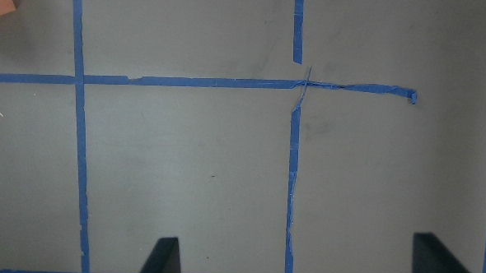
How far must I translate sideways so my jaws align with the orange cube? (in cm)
Left 29.6 centimeters
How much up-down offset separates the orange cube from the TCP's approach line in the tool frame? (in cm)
Up 14.4 centimeters
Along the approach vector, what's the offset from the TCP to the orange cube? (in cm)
26.6 centimeters
